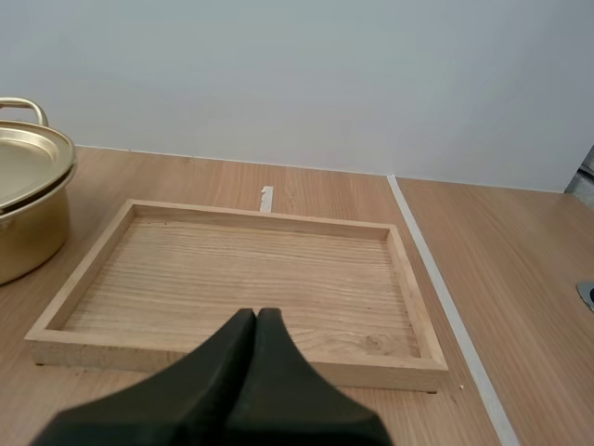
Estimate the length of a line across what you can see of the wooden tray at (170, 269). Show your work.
True span: about 26.0 cm
Edges: (67, 280), (425, 306)
Apparent span = sqrt((425 - 67)^2 + (306 - 280)^2) = 359 px
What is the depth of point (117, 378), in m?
0.22
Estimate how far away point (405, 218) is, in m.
0.41
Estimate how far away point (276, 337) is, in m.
0.10
